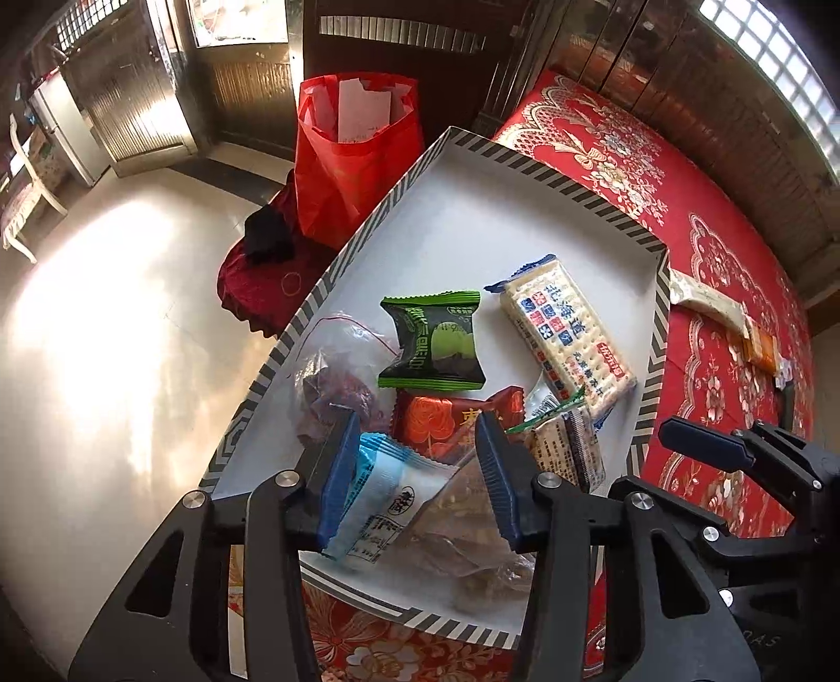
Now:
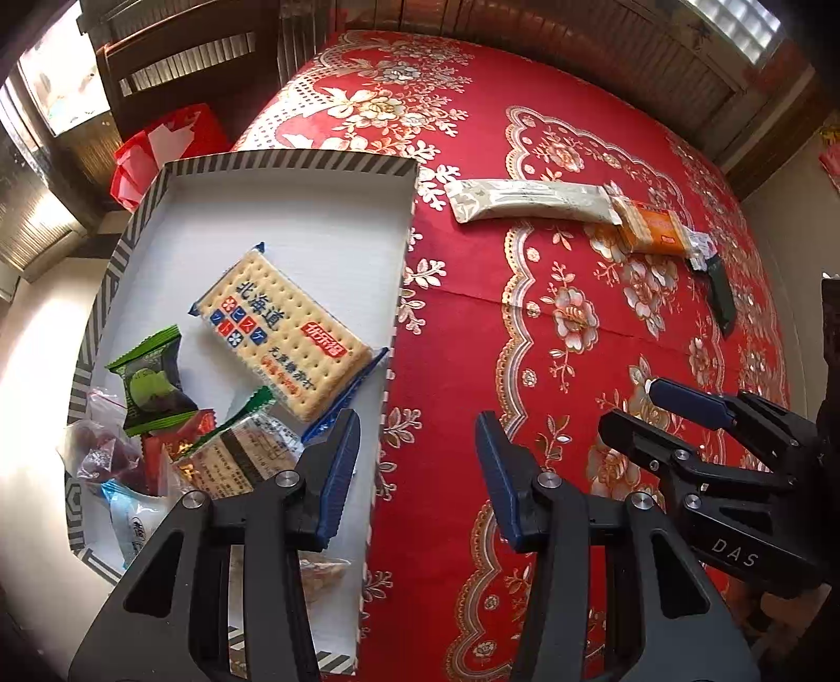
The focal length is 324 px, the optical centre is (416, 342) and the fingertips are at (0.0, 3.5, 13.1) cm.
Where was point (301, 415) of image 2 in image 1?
[592, 414]
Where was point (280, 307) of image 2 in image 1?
[582, 320]
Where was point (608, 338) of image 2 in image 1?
[726, 418]
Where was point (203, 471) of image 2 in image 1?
[543, 446]
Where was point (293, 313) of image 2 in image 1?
[591, 330]
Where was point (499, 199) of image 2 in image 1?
[693, 294]
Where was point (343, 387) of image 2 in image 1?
[614, 401]
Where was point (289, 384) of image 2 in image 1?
[586, 387]
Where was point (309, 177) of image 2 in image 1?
[585, 216]
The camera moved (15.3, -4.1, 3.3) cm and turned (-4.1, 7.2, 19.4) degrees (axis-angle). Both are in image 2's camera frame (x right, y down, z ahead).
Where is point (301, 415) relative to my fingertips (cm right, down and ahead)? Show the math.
Match in image 1: (592, 414)
Lens distortion: too large to triangulate
Depth ≈ 15.9 cm
Right of the camera ≈ -6.0 cm
Down from the camera ≈ 3.8 cm
Offset = (right, down, depth) - fingertips = (-6.0, 3.8, 15.9) - (0.0, 3.5, 13.1) = (-6.0, 0.3, 2.8) cm
Would closing now pinch that exact spot? no
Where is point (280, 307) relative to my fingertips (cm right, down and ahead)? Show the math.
Match in image 1: (582, 320)
Lens distortion: too large to triangulate
Depth ≈ 17.7 cm
Right of the camera ≈ -7.9 cm
Down from the camera ≈ -2.1 cm
Offset = (right, down, depth) - fingertips = (-7.9, -2.1, 17.7) - (0.0, 3.5, 13.1) = (-7.9, -5.6, 4.6) cm
Would closing now pinch that exact spot? no
